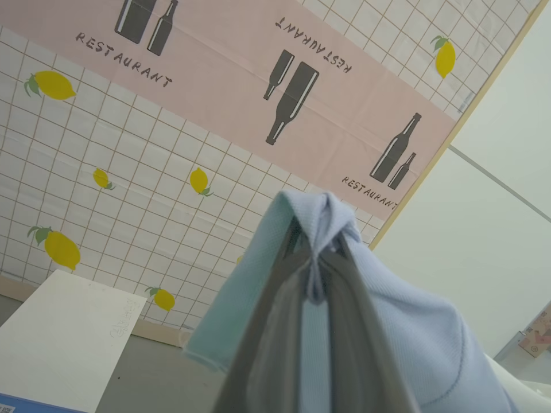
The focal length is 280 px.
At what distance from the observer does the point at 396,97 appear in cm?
60.9

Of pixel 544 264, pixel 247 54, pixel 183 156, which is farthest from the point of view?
pixel 544 264

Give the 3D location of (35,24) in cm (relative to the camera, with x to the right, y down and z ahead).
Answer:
(-42.3, -32.0, 49.6)

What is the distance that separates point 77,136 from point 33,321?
382mm

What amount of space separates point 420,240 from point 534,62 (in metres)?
0.69

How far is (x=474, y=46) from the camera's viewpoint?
1.886 feet

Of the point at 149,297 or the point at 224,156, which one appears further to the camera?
the point at 149,297

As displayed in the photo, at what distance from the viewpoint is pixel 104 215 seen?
2.171ft

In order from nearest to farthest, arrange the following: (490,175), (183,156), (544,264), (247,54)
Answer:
1. (247,54)
2. (183,156)
3. (490,175)
4. (544,264)

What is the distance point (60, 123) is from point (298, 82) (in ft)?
1.57

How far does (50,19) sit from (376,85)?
0.63 metres

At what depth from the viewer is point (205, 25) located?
1.698 feet

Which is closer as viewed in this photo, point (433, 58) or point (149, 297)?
point (433, 58)

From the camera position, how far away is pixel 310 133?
624mm

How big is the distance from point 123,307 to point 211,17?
0.68 m

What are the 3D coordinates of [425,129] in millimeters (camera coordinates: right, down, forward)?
(366, -189, 648)

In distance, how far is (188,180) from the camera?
64.4 cm

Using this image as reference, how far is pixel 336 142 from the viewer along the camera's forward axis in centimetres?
63.9

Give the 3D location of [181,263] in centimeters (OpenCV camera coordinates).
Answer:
(-23.4, 14.1, 73.2)

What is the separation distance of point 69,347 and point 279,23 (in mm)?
757

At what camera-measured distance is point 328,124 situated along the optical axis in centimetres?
62.0

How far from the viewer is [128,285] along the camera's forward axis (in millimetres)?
746
